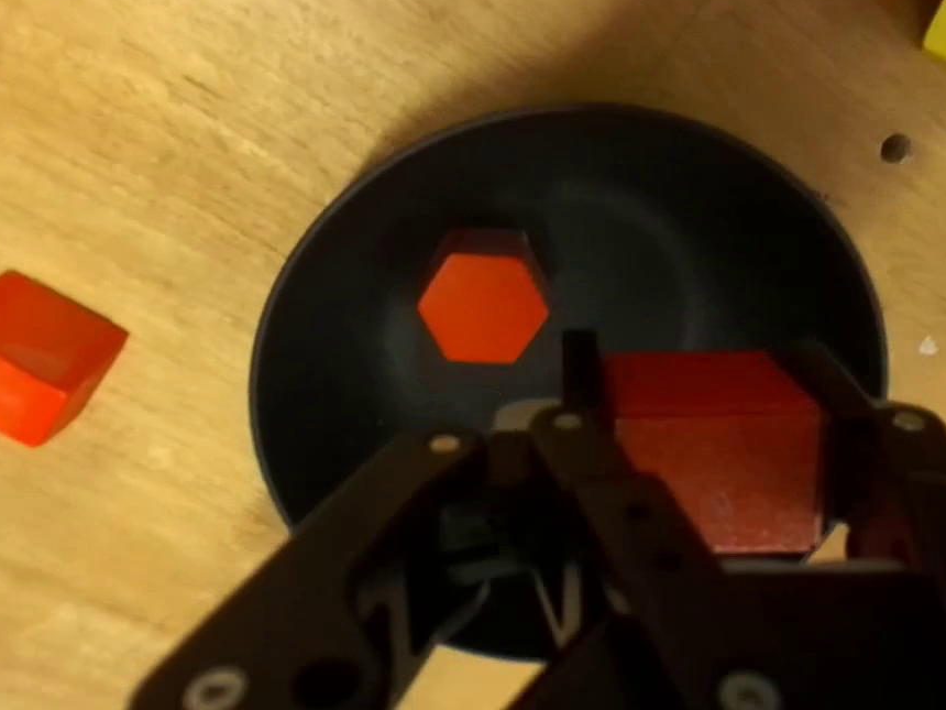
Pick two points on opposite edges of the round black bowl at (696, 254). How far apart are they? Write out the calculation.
True size ≈ 14.8 cm
Opposite edges: (256, 349), (836, 222)
Size in the image = √((836 − 256)² + (349 − 222)²) = 594 px
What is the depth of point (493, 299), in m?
0.240
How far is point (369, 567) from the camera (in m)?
0.092
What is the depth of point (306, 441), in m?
0.231
